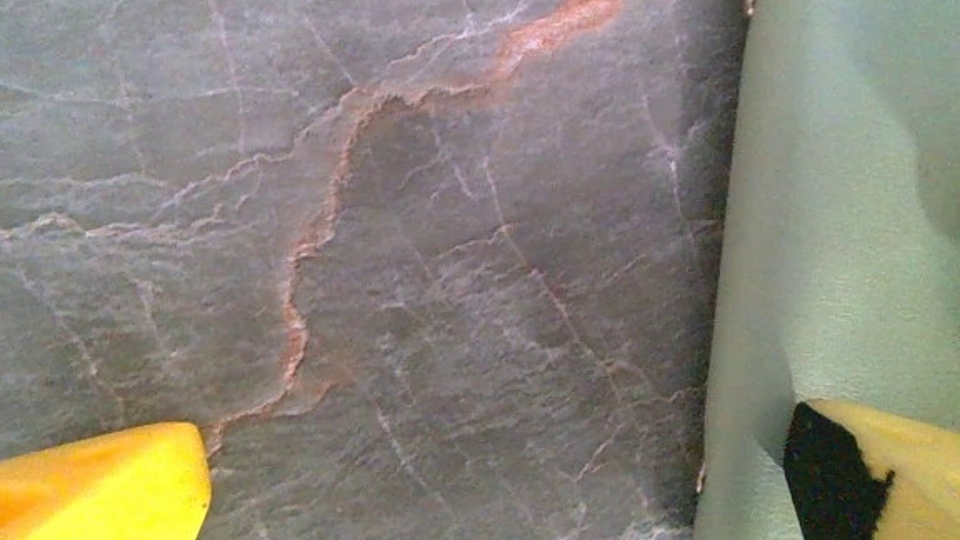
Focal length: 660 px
In the tool frame, the green card holder at 859,160 is offset from the fingertips by 2 inches to the right, 1 inch up and 1 inch forward.
